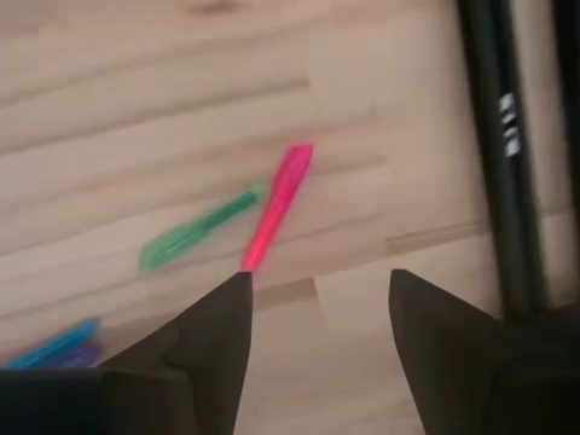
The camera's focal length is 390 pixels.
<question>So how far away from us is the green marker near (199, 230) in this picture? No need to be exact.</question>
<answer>The green marker near (199, 230) sits about 245 millimetres away.</answer>
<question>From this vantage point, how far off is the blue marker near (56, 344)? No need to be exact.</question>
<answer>Its depth is about 243 millimetres.</answer>
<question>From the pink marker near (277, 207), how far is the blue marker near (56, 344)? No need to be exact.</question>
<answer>Somewhere around 165 millimetres.</answer>
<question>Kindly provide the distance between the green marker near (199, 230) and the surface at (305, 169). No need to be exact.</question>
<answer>About 76 millimetres.</answer>
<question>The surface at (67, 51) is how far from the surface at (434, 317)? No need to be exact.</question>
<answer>Around 247 millimetres, point to point.</answer>
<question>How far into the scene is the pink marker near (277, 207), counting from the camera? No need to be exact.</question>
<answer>Looks like 240 millimetres.</answer>
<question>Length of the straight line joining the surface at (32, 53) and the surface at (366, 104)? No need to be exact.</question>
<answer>Just about 199 millimetres.</answer>
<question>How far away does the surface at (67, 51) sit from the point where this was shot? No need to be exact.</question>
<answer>227 millimetres from the camera.</answer>
